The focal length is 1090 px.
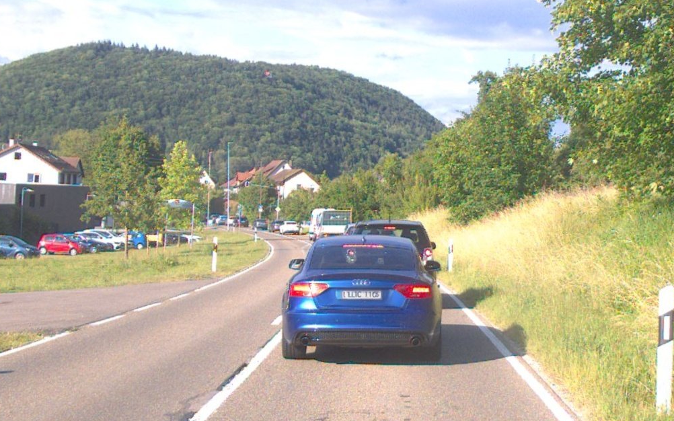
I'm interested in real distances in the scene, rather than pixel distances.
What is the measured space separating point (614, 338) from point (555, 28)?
43.4 feet

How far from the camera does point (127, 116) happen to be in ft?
189

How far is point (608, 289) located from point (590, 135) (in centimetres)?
1023

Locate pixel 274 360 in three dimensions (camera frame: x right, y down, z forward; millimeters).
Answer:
(-697, 1617, 12357)

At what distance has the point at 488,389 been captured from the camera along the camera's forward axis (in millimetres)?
10280

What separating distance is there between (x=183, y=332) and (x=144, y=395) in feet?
18.4

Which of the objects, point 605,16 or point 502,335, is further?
point 605,16

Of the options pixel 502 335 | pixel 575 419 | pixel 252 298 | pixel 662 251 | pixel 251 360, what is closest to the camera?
pixel 575 419

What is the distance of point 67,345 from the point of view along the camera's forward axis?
45.0 feet

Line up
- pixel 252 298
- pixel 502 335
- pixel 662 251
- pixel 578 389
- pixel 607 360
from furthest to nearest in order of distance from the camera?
pixel 252 298 → pixel 662 251 → pixel 502 335 → pixel 607 360 → pixel 578 389

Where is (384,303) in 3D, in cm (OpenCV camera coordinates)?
(51, 94, 1155)

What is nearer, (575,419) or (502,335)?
(575,419)

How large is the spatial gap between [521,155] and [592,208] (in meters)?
16.3

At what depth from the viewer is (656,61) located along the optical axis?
70.5 ft

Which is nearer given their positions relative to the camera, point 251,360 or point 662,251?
point 251,360

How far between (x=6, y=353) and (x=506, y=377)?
5936mm

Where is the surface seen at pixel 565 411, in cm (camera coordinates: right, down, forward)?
(191, 161, 897)

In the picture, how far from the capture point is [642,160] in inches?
969

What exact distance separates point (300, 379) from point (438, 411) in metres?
2.32

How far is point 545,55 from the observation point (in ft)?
85.1

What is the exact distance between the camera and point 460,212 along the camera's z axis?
63.4 meters

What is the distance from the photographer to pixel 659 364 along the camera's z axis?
31.8 ft

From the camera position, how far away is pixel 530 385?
10.5 metres
